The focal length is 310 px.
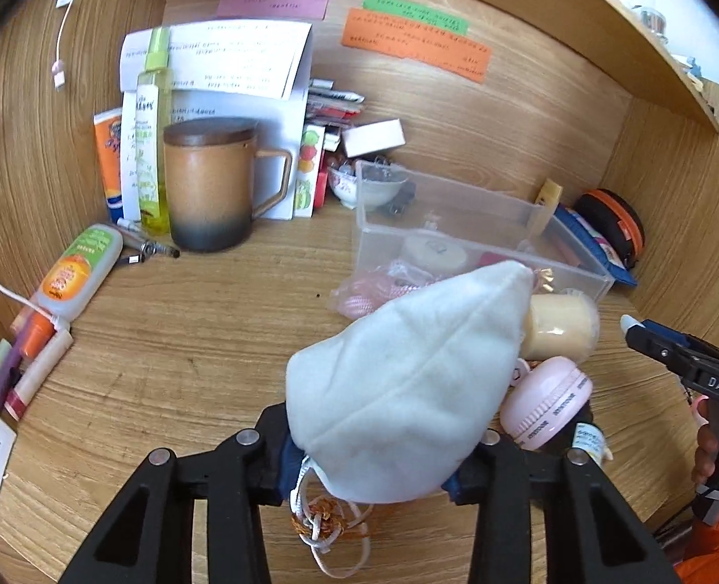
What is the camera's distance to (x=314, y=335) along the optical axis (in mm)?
215

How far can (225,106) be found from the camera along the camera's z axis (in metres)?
0.245

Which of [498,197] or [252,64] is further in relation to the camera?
[498,197]

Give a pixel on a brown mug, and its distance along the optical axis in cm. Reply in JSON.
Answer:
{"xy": [210, 188], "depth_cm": 22.4}

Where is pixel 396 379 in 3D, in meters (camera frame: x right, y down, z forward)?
(0.009, 0.022, 0.076)

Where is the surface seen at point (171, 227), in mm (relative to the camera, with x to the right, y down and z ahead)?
(-178, -62, 248)

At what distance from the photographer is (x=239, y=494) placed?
0.183ft

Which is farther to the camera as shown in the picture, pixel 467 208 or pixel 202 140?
pixel 467 208

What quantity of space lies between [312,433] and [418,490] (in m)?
0.035

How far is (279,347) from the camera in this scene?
0.659 ft

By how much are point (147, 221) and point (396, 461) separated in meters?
0.324

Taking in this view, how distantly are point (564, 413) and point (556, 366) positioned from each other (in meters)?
0.031

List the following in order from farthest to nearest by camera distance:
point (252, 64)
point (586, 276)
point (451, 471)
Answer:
point (586, 276) → point (252, 64) → point (451, 471)

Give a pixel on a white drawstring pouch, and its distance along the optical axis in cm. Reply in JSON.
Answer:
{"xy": [405, 378], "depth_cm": 7.5}

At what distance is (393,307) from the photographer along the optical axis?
8.6cm

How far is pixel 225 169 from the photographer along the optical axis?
0.221 meters

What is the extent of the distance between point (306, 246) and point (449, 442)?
0.258m

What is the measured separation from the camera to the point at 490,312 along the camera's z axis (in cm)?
7.5

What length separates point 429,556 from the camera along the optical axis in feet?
0.357
